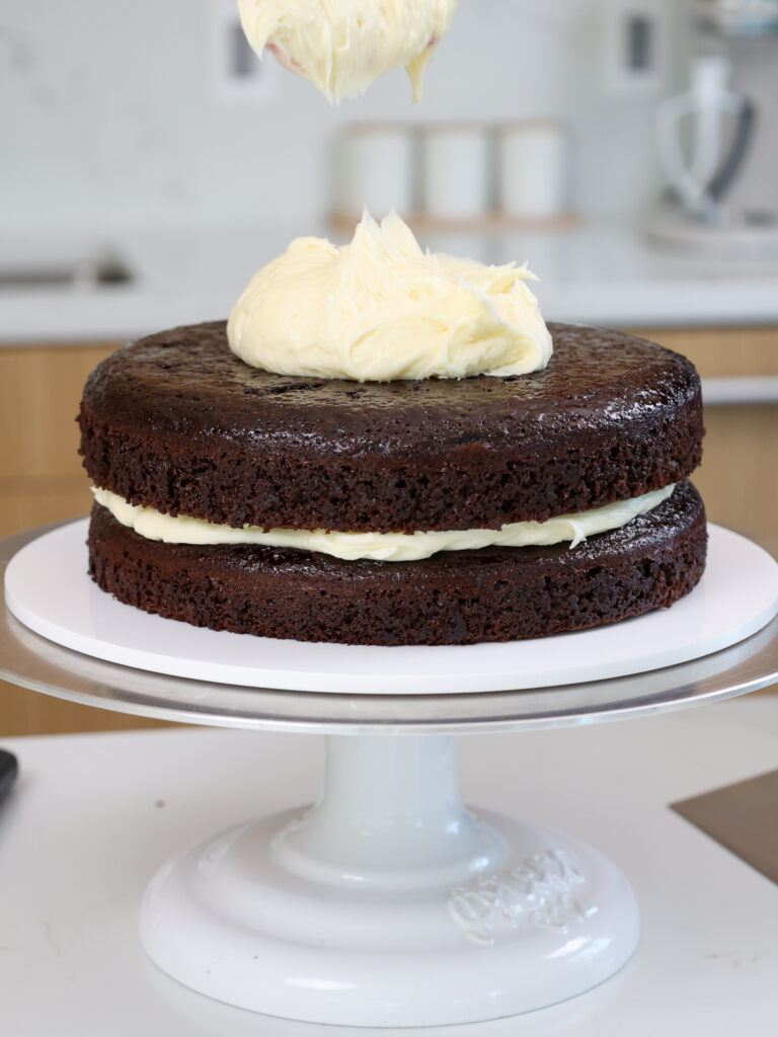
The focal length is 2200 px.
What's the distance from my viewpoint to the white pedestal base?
75.5 cm
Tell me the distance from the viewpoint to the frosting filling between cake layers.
70.4 cm
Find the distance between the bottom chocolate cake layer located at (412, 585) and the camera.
70.1 cm
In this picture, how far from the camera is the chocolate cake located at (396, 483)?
69.7 cm
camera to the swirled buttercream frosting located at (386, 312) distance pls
73.2 cm
